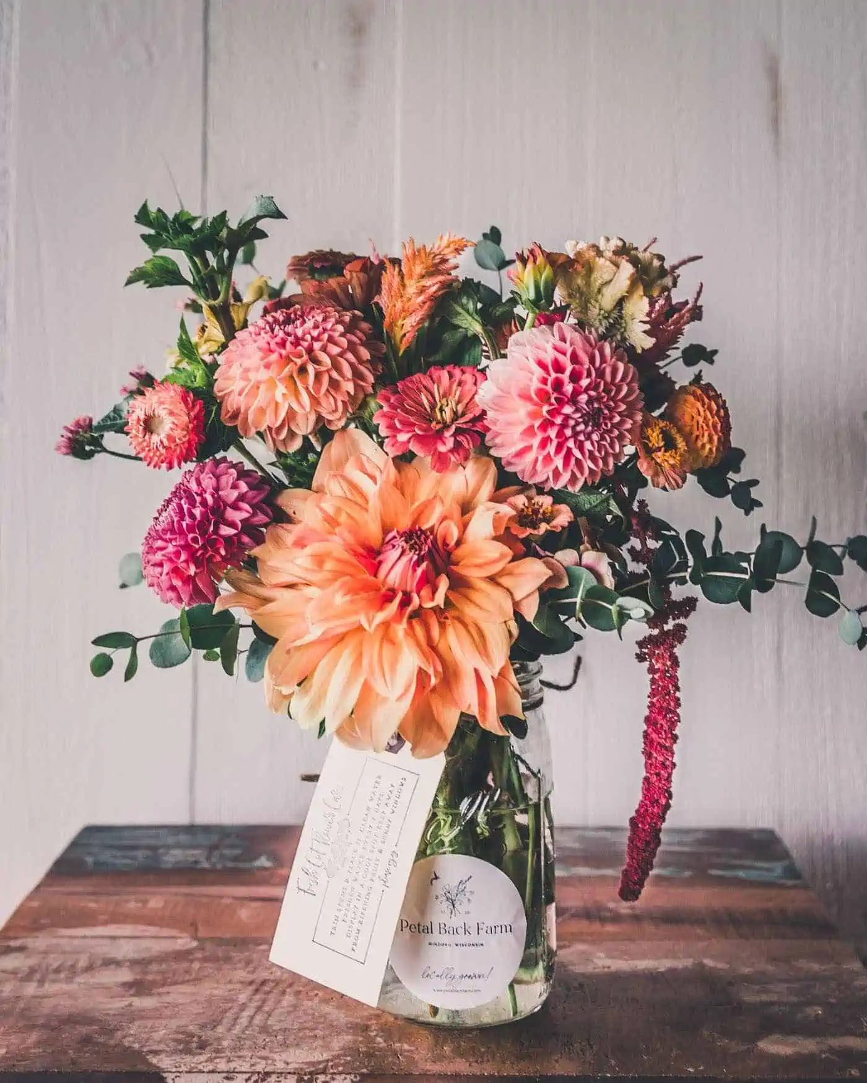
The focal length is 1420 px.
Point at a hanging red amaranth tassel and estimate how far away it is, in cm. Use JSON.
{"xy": [654, 723], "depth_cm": 68.5}
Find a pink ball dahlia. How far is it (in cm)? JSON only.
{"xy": [562, 407], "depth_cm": 61.3}
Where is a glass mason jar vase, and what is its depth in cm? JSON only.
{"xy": [480, 883], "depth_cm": 68.9}
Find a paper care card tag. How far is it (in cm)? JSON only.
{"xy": [353, 867], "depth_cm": 69.2}
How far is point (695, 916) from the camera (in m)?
0.82
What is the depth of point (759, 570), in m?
0.66
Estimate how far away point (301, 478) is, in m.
0.69
